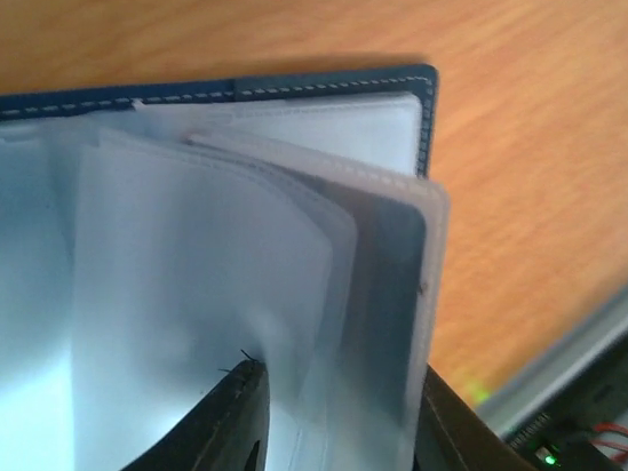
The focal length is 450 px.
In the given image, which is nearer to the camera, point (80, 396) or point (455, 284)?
point (80, 396)

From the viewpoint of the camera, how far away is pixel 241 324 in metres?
0.101

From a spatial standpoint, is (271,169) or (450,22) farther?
(450,22)

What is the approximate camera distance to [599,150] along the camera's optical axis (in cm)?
17.4

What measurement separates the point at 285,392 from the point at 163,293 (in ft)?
0.115

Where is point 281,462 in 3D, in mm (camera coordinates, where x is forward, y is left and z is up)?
(105, 7, -53)

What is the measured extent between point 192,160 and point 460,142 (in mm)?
84

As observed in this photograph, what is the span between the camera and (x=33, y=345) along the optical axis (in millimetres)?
96

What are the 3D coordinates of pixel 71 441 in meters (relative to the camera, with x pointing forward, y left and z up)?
(0.109, 0.058, -0.049)

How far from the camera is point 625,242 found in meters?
0.218

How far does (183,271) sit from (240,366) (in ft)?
0.083

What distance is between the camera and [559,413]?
243 mm

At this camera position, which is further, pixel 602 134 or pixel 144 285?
pixel 602 134

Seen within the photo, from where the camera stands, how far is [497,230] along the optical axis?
163 millimetres

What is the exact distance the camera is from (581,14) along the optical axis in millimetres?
137

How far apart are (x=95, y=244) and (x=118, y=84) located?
3.3 centimetres

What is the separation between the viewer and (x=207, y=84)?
0.310ft

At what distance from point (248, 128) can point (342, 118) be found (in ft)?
0.081

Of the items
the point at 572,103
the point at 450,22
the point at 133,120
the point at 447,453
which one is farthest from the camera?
the point at 572,103

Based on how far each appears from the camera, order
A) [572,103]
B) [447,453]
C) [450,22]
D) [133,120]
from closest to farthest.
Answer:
[447,453]
[133,120]
[450,22]
[572,103]

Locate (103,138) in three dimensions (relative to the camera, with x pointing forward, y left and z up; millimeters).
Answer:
(89, 41, 19)

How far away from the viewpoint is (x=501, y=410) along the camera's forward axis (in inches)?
8.97

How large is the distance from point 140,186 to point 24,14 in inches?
1.37
